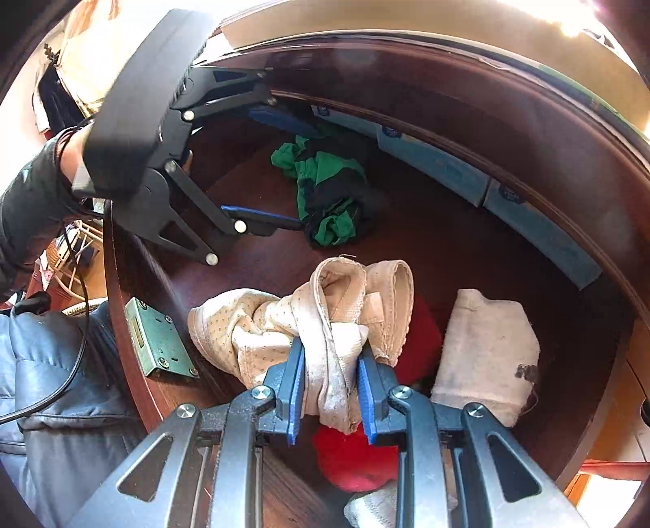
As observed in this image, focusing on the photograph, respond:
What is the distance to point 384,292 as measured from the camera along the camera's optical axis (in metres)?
0.120

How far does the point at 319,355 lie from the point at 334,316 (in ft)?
0.065

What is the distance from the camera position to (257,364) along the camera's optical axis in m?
0.115

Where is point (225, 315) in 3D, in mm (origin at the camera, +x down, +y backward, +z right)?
(17, -129, -56)

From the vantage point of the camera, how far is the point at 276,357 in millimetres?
114

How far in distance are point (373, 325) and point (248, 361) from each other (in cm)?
6.3

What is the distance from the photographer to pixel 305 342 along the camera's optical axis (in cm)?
10.4

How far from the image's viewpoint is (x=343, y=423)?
0.100 metres

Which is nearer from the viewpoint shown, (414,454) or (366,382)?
(414,454)

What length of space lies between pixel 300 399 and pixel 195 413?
0.037 m

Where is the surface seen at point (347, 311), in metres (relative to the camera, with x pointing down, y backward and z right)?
(0.012, -0.113, 0.009)

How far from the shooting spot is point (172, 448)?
0.048 metres

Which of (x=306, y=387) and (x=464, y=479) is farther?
(x=306, y=387)

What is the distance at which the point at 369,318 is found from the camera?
118mm

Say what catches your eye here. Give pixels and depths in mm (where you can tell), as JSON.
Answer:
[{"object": "red garment", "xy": [353, 458]}, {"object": "beige underwear", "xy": [325, 325], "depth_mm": 102}, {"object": "dark wooden drawer", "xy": [467, 252]}]

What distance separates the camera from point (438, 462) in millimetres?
47

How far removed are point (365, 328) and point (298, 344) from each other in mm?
30

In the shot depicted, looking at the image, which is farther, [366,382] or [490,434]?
[366,382]
